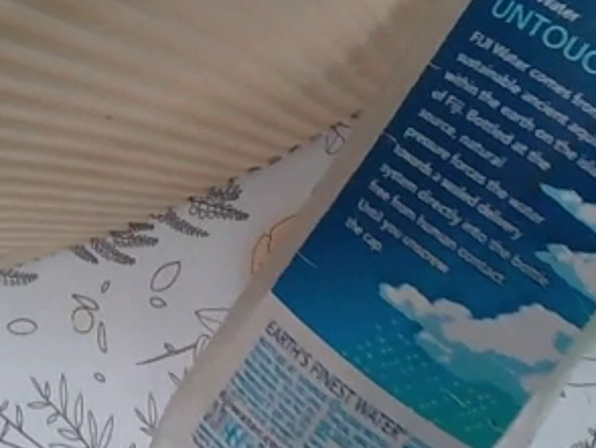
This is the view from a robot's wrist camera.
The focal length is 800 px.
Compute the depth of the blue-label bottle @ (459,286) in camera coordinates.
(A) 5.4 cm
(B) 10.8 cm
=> B
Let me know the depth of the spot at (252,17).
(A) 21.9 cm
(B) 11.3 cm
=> B
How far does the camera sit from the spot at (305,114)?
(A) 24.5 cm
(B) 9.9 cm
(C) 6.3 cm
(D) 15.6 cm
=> D
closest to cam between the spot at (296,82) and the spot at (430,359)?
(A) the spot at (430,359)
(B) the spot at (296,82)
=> A
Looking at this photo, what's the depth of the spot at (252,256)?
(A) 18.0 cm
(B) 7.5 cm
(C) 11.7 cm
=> A
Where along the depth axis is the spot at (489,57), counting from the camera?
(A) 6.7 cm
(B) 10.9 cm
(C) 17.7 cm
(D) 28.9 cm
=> B
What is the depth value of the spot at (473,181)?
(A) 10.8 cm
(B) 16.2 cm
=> A
